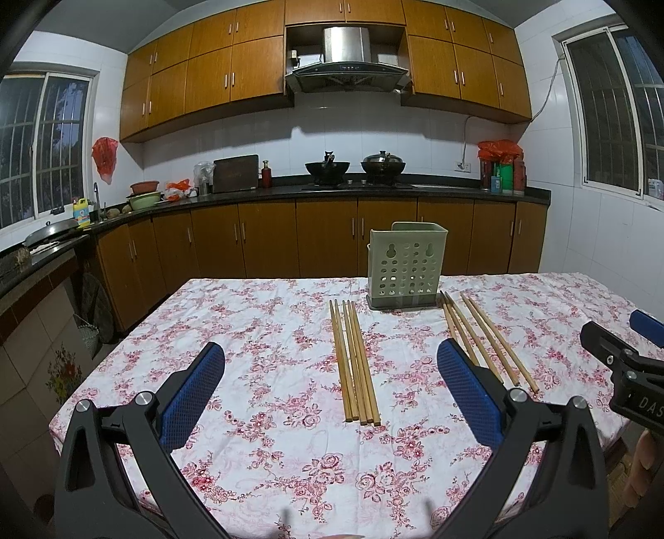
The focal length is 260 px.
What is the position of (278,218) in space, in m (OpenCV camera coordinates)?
(-0.334, -0.324, 1.593)

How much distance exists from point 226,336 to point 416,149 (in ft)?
6.95

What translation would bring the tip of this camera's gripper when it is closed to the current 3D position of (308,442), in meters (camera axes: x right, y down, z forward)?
(-0.022, 0.135, 0.080)

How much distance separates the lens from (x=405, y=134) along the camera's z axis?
6.201ft

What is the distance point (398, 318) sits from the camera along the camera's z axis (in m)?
0.43

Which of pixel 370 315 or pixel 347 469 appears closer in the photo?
pixel 347 469

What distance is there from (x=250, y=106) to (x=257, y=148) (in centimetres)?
39.4

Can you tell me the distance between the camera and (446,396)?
25.3cm

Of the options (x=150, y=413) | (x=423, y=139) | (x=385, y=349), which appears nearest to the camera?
(x=150, y=413)

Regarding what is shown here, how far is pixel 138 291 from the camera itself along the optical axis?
1463 millimetres

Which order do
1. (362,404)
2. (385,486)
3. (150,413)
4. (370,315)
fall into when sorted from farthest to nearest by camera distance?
(370,315) > (362,404) > (385,486) > (150,413)

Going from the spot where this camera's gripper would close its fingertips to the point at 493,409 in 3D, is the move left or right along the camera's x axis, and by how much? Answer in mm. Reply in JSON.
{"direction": "right", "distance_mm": 53}

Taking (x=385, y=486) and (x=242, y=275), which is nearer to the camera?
(x=385, y=486)

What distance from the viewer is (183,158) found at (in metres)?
1.98

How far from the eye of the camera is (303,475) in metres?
0.17

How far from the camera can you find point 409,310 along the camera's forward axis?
45.0cm

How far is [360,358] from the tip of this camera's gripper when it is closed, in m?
0.22

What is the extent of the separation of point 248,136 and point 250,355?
2.13 m

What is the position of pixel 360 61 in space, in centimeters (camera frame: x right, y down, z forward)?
(21.6, -153.6, 141.8)

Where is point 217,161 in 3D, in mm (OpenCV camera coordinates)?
(-1001, -954, 1955)

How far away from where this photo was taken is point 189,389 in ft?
0.26

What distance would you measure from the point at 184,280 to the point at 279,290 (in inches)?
63.36

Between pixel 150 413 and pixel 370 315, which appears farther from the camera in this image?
pixel 370 315

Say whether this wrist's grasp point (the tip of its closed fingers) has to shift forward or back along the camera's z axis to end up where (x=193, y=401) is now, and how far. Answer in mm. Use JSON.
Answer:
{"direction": "back", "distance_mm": 51}

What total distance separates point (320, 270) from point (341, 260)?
0.15 metres

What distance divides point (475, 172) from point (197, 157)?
2572 millimetres

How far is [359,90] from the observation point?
174.8 cm
